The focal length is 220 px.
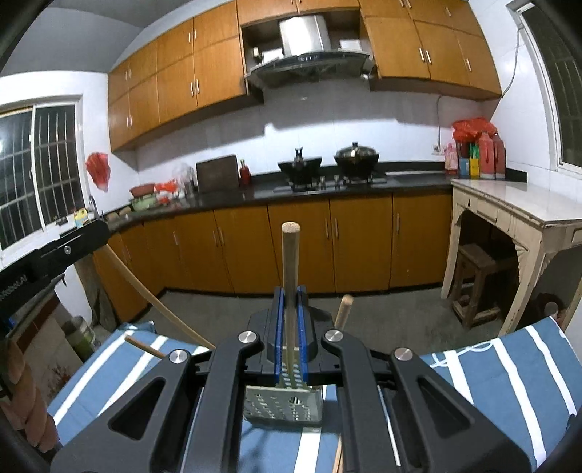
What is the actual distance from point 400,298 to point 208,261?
1.405 meters

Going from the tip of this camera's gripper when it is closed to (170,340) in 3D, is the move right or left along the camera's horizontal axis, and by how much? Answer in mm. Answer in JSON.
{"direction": "left", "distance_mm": 294}

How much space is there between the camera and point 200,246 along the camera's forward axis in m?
1.550

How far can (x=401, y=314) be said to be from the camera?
1.222 meters

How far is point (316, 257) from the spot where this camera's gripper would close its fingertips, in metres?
1.305

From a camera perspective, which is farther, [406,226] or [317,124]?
[317,124]

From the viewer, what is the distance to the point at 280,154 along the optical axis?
1.756m

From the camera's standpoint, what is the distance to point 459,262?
101.6 cm

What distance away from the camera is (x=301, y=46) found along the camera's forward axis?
1.153 meters

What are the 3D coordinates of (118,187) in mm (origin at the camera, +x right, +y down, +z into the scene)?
(-1825, -518, 1816)

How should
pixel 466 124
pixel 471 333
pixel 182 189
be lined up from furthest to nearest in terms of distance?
pixel 182 189
pixel 466 124
pixel 471 333

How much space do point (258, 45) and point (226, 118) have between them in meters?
0.749

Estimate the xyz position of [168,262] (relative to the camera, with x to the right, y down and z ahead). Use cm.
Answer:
(-103.3, 21.9, 168.8)

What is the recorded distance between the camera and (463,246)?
0.999m

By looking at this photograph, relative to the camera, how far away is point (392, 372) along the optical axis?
61 millimetres

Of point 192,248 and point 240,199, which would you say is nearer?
point 240,199

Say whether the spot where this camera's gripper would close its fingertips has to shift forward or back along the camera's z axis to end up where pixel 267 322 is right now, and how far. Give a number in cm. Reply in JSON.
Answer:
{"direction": "back", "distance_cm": 3.8}

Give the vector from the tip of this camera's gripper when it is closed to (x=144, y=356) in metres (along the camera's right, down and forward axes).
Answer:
(-0.346, 0.248, 0.263)

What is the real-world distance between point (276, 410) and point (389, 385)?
0.256 metres

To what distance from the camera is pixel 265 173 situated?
1834 mm

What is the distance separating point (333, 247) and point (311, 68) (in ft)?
4.008

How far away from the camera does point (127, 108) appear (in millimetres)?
1455

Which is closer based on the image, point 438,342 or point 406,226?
point 438,342

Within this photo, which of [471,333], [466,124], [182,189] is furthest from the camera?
[182,189]

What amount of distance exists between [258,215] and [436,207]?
1.104 metres

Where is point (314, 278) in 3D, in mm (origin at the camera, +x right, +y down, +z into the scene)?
(163, 287, 1488)

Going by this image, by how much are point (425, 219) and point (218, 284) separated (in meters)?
1.537
